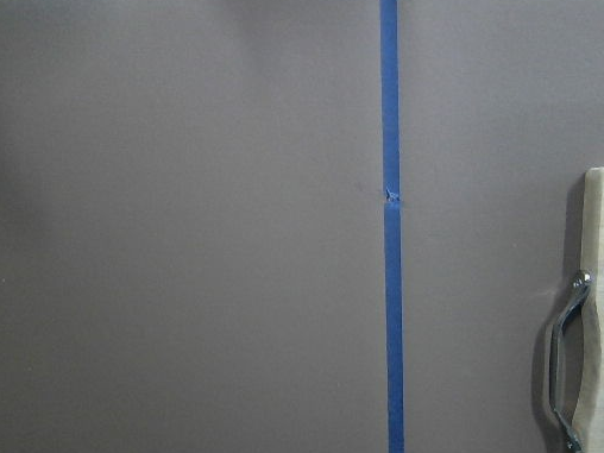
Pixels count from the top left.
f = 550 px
Q1. Estimate the true distance between the spot at pixel 177,38 and the spot at pixel 52,222. Give it in centimeters.
A1. 13.2 cm

Q2. Check whether the distance from the camera to the spot at pixel 164,340 is below 70 cm.
A2. Yes

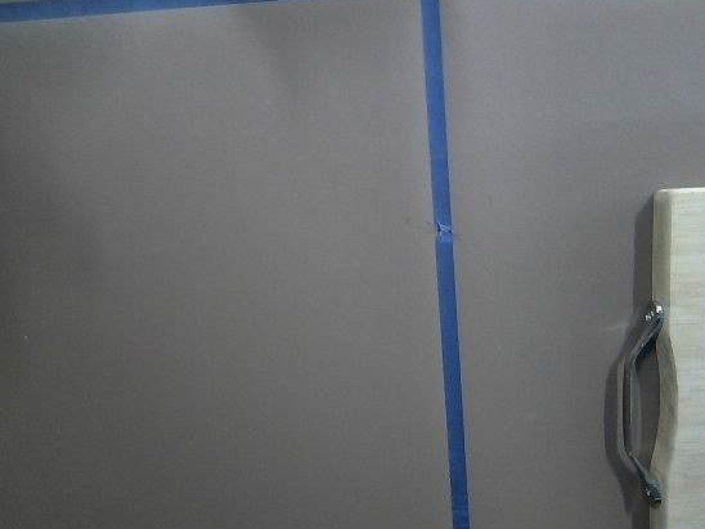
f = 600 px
Q3. Estimate the true distance between the spot at pixel 137,380 and the spot at pixel 447,454. Give it in centimeters.
A3. 18.3 cm

Q4. Check whether the distance from the camera to the spot at pixel 667,509 is below 16 cm.
A4. No

